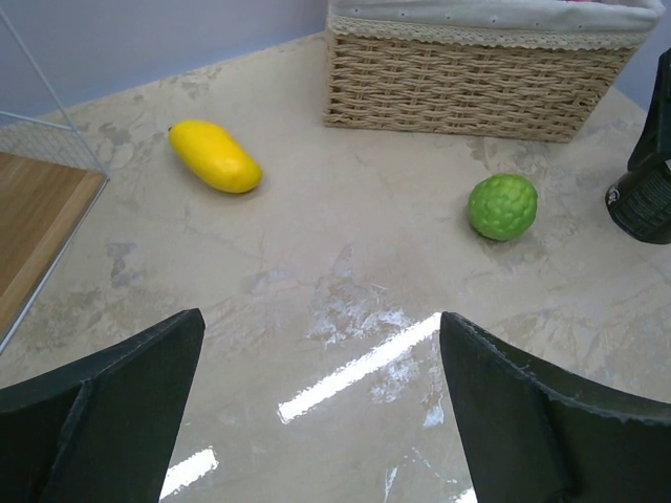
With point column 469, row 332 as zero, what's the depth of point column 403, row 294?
Looks like 32.0 cm.
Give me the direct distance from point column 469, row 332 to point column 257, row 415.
Around 30.1 cm.
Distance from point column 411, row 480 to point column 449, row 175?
Roughly 35.4 cm.
